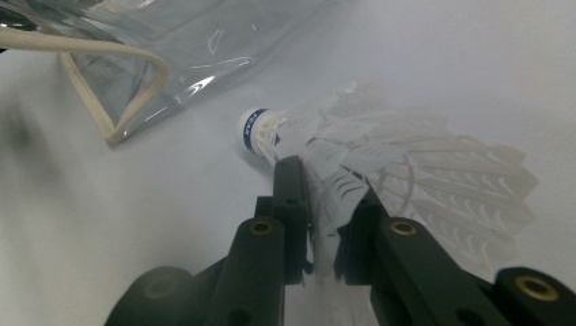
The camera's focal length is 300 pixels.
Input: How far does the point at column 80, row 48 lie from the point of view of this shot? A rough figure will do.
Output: 15 centimetres
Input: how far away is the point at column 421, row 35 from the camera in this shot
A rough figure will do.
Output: 20 centimetres
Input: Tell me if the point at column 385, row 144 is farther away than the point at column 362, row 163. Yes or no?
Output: Yes
